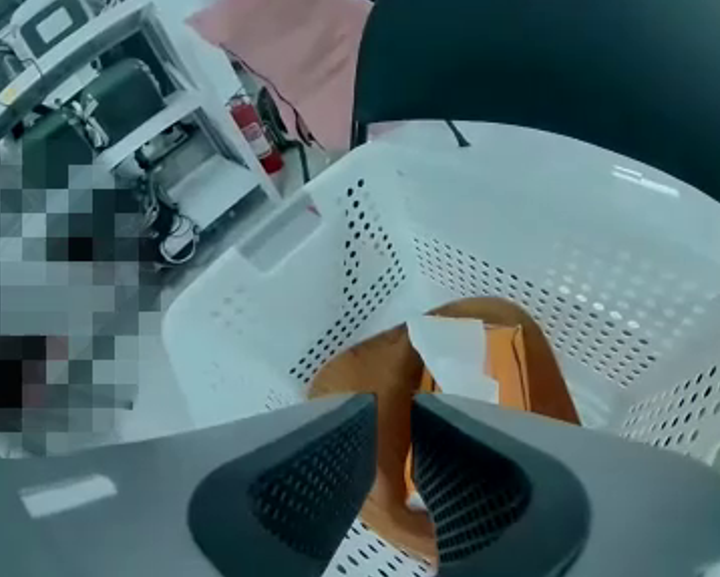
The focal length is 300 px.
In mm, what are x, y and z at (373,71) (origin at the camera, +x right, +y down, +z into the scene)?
(9, -229, 273)

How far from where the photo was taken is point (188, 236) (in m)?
1.192

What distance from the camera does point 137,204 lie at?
1129 mm

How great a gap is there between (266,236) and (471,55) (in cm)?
23.7

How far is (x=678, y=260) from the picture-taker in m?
0.123

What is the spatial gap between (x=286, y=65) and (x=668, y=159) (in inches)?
34.72

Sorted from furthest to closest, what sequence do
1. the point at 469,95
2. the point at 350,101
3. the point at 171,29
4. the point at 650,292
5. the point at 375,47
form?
the point at 171,29 > the point at 350,101 > the point at 375,47 > the point at 469,95 > the point at 650,292

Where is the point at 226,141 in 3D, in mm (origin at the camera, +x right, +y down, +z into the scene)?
(-735, -759, 1457)

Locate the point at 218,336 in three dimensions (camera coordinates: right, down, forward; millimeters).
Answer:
(-124, 44, 260)

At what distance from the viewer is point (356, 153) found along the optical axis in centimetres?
26.8

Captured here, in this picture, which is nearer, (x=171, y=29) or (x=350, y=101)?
(x=350, y=101)

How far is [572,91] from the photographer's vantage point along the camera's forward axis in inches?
6.37

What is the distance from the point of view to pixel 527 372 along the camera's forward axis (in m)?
0.261

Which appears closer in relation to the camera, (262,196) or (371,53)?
(371,53)

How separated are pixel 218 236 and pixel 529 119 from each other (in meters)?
1.464

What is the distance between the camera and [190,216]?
50.51 inches

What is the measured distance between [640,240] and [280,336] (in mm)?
313

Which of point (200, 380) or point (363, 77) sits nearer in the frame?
point (200, 380)

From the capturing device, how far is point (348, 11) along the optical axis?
21.16 inches

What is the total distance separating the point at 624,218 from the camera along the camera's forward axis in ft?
0.454

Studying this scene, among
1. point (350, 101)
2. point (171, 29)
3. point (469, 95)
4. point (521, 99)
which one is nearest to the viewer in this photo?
point (521, 99)

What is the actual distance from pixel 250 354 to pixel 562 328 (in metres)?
0.301

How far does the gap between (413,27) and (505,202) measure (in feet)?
0.629
